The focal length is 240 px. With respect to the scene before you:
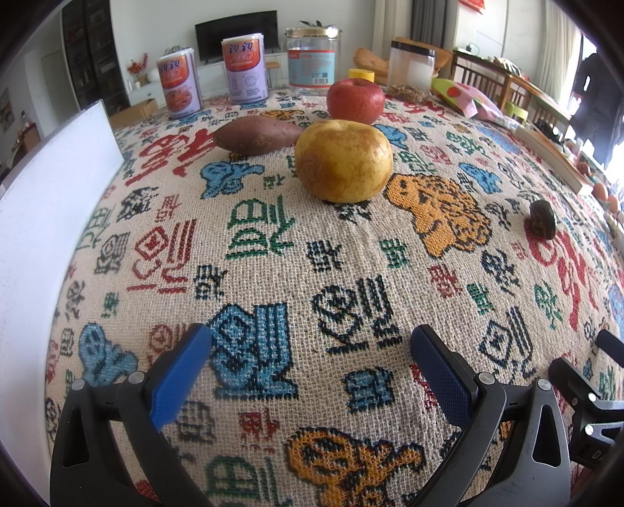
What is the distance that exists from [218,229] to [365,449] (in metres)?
0.152

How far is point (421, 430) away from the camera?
79mm

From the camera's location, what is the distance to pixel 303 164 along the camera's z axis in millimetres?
143

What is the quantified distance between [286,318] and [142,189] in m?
0.192

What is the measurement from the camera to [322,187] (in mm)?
145

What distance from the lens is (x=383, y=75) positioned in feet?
4.418

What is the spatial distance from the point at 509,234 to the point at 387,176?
12.1cm

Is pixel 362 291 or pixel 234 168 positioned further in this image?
pixel 234 168

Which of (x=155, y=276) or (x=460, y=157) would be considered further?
(x=460, y=157)

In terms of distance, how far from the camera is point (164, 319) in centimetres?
11.3

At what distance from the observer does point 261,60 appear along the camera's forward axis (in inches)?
10.41

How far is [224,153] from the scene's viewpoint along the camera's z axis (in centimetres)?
21.5

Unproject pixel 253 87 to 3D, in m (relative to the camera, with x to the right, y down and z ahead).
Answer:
(-0.083, -0.257, 0.291)

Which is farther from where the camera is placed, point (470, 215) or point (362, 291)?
point (470, 215)

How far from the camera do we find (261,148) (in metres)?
0.194

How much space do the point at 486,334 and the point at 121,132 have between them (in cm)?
59.7

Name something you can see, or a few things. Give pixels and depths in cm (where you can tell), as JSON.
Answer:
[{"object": "yellow lid", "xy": [361, 74], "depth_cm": 30.5}, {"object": "sweet potato", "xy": [257, 135], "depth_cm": 18.4}, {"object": "white board", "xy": [47, 183]}, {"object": "yellow pear-like fruit", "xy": [343, 161], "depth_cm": 12.9}, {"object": "dark wrinkled fruit", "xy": [542, 218]}, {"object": "red apple", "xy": [355, 100], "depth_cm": 20.8}]

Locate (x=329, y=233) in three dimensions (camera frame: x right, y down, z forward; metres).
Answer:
(0.013, -0.015, 0.147)
